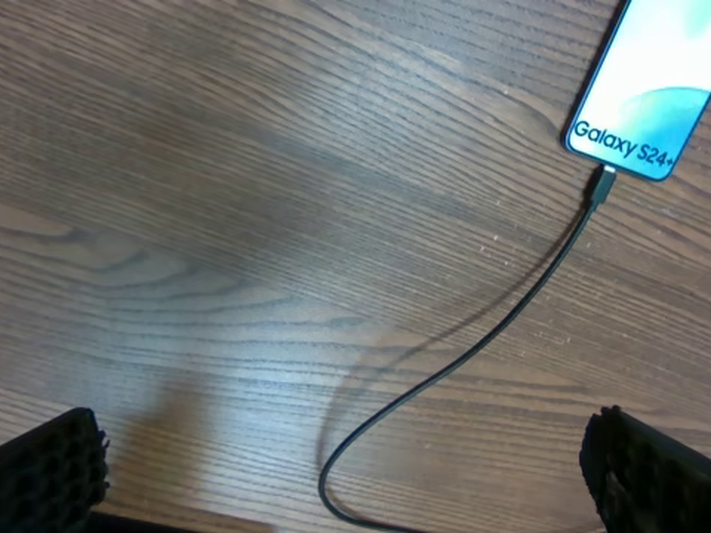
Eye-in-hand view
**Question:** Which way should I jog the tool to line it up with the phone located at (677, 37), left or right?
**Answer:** I'm going with right.

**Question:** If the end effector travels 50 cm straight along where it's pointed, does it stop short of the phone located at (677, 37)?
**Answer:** No.

